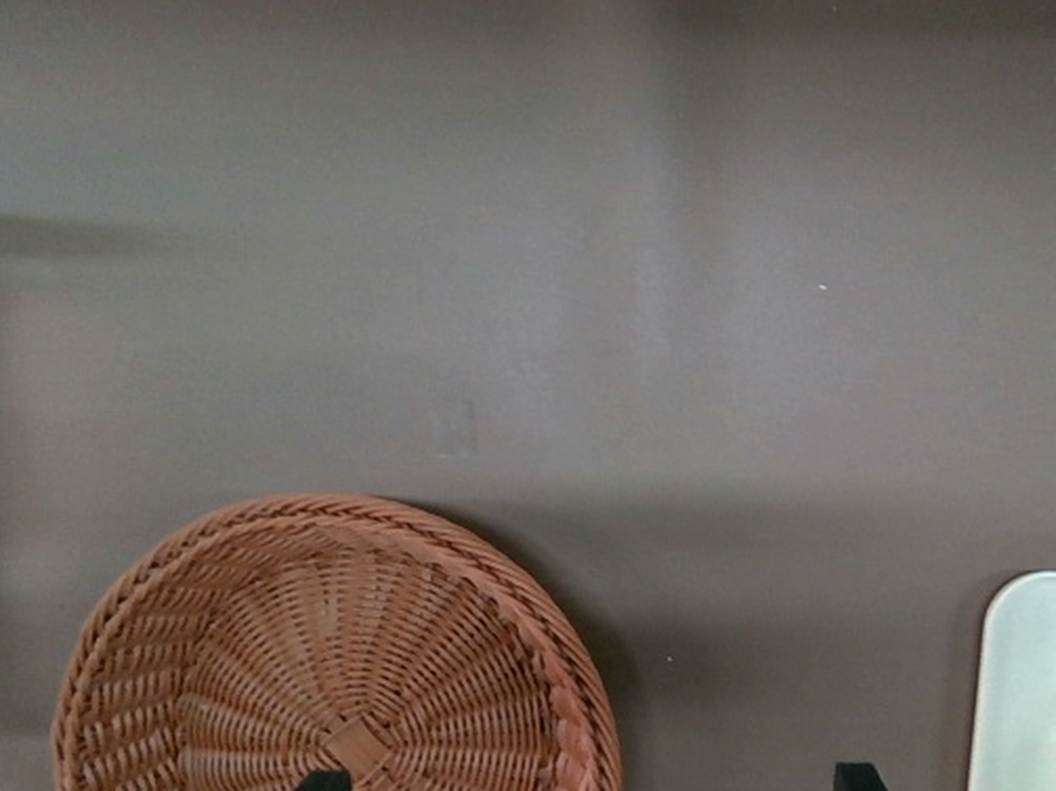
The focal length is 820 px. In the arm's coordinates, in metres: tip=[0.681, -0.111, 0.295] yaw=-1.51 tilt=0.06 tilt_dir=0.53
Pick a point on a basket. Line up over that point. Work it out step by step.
Basket: pixel (294, 636)
Going straight down, the gripper lands at: (639, 515)
Offset right in the picture ≈ -0.193 m
Offset up in the picture ≈ -0.067 m
Picture right, in the arm's axes = (cos(yaw), sin(yaw)) = (cos(-1.51), sin(-1.51)) = (0.061, -0.998)
Picture up, in the arm's axes = (-sin(yaw), cos(yaw)) = (0.998, 0.061)
Move = offset right × picture right + offset up × picture up = -0.193 × (0.061, -0.998) + (-0.067) × (0.998, 0.061) = (-0.079, 0.189) m
Goal = tip + move = (0.681, -0.111) + (-0.079, 0.189) = (0.602, 0.078) m
Length of the move = √((-0.079)² + 0.189²) = 0.205 m
Lined up to begin with (within 0.02 m)? 0.205 ≥ 0.02, so no
